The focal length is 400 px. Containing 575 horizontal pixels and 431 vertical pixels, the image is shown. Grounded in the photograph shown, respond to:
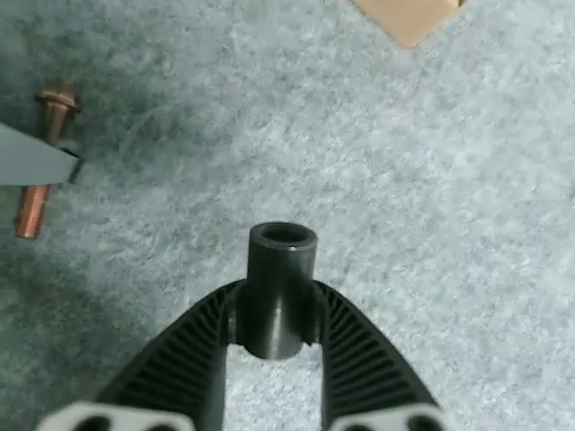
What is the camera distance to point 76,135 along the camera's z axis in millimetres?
204

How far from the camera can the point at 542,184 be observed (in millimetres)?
297

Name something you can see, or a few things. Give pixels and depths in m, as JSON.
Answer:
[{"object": "black sleeve", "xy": [280, 279], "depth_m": 0.109}]

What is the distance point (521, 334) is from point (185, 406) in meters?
0.27

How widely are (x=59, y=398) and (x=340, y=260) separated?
159 mm

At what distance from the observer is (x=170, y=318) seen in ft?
0.68

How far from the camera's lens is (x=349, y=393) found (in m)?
0.08

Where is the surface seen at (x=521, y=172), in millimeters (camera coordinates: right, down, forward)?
(160, -31, 291)

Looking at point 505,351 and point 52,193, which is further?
point 505,351

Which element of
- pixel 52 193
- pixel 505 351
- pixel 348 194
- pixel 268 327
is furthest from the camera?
pixel 505 351

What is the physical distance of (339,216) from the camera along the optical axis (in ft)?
0.80

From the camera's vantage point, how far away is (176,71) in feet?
0.73

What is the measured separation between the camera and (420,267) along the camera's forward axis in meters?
0.26

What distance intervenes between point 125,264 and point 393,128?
177 mm

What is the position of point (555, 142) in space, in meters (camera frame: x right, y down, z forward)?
(0.193, -0.055, 0.304)

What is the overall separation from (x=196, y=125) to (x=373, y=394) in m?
0.18

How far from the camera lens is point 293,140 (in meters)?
0.24

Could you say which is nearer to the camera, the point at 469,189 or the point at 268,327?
the point at 268,327
